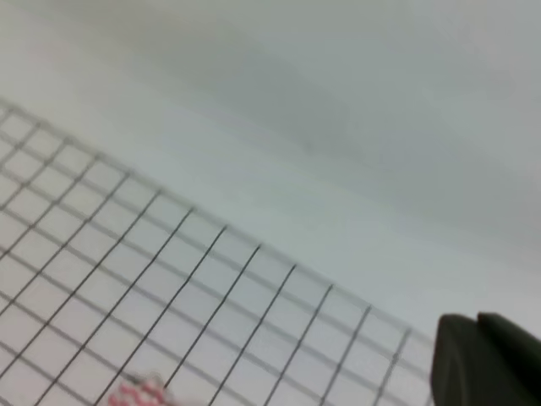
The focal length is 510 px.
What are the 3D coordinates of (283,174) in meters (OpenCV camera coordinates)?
(0.028, -0.054, 0.632)

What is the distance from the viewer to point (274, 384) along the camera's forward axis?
0.512 metres

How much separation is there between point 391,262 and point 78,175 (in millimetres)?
382

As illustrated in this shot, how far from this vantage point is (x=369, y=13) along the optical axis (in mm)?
554

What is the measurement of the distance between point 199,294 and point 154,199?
0.131 m

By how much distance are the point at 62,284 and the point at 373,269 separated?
336 mm

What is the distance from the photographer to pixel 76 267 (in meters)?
0.554

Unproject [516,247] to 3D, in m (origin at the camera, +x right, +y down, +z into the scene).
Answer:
(0.285, 0.032, 0.578)

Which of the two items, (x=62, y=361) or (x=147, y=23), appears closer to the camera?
(x=62, y=361)

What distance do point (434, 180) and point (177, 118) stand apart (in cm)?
32.5

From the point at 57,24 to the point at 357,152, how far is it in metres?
0.449

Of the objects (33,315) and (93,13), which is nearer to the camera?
(33,315)

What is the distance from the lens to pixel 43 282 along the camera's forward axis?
54.2 centimetres

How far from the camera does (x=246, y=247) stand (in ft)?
1.905

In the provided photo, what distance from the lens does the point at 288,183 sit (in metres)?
0.625

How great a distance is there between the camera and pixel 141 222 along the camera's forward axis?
0.593 metres

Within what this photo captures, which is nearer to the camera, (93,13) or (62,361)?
(62,361)

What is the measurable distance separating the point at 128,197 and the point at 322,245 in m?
0.234

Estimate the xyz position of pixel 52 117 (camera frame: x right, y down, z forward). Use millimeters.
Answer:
(-258, -125, 641)

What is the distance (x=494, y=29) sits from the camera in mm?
505

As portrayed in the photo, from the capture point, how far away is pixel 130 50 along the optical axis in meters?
0.690
